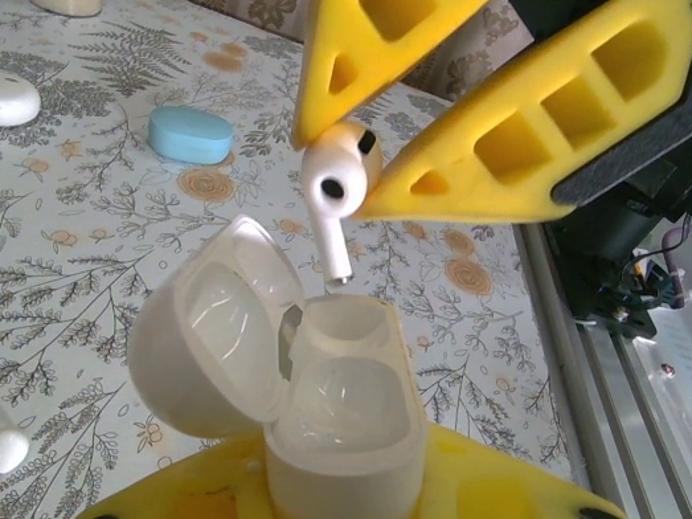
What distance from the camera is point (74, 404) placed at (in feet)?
0.715

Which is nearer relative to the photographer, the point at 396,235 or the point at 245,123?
the point at 396,235

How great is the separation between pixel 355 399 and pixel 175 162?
0.338 metres

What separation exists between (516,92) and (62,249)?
0.265 m

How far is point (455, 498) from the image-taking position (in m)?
0.064

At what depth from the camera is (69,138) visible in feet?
1.148

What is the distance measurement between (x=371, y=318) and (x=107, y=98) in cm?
38.9

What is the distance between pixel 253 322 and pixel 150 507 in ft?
0.085

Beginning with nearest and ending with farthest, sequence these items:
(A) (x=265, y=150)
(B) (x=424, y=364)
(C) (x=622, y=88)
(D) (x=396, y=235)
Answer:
(C) (x=622, y=88), (B) (x=424, y=364), (D) (x=396, y=235), (A) (x=265, y=150)

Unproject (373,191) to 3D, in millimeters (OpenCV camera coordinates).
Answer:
(5, -12, 95)

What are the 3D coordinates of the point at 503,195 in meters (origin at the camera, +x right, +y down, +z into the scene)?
(0.028, -0.011, 0.092)

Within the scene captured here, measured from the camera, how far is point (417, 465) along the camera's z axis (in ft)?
0.202

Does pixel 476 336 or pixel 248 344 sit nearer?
pixel 248 344

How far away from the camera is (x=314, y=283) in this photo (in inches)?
12.75

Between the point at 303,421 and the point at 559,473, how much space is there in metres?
0.263

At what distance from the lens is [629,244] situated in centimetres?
43.5

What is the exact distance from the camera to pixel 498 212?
93 millimetres

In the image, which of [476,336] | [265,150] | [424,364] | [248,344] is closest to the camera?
[248,344]

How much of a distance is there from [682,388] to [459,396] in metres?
0.197

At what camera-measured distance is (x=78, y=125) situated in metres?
0.364

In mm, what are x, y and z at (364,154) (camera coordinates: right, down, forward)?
(3, -19, 94)

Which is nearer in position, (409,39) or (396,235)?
(409,39)

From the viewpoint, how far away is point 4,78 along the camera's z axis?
0.338 m
